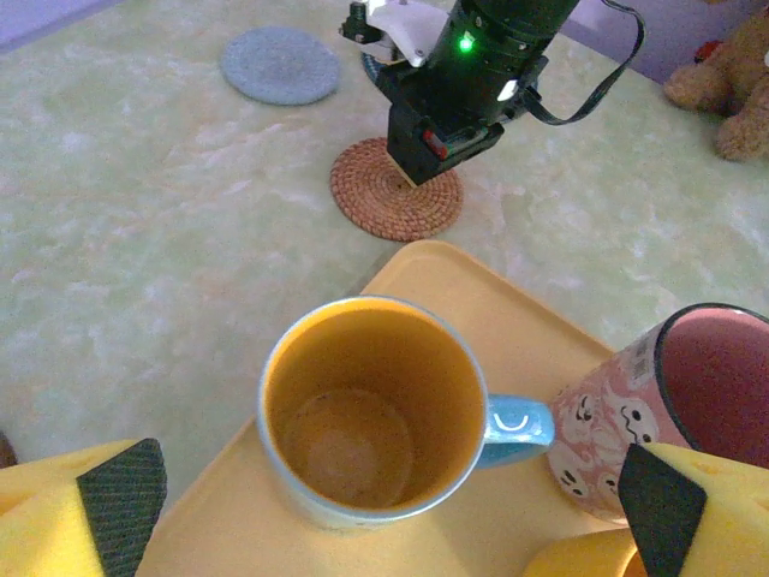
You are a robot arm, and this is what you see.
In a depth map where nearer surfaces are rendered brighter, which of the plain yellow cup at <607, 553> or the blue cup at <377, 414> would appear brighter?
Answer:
the plain yellow cup
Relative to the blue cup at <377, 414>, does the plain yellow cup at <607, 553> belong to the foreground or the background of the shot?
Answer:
the foreground
